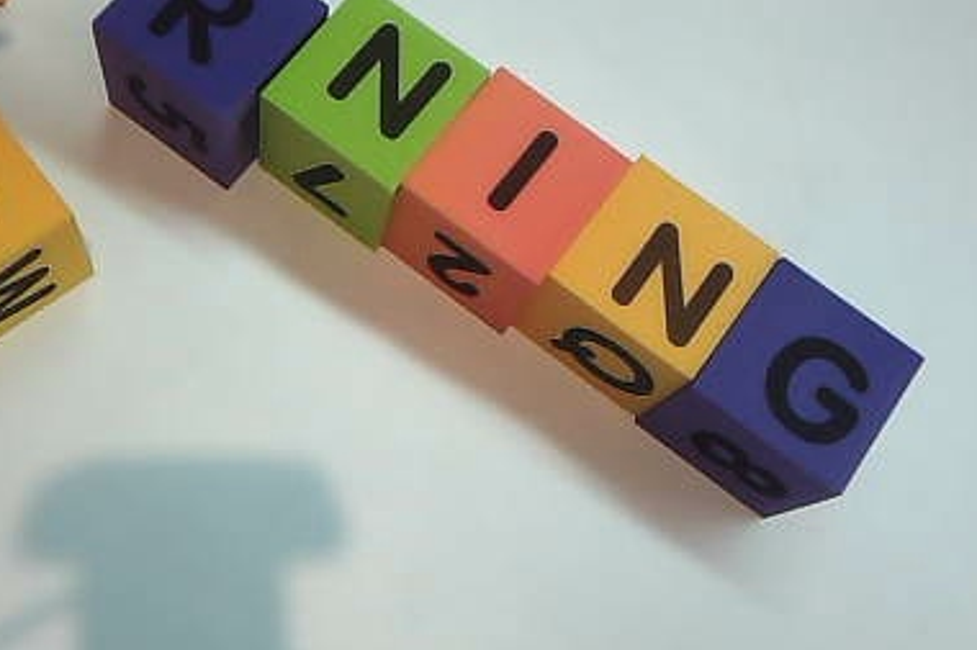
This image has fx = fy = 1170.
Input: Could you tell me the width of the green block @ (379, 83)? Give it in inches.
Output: About 1.8 in, judging by the image.
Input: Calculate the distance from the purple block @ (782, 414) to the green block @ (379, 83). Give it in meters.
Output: It's about 0.142 m.
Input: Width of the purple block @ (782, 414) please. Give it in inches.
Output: 1.9 in wide.
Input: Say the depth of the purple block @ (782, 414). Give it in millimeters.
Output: Maybe 314 mm.
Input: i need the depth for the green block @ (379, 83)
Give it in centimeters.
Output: Roughly 32.4 cm.
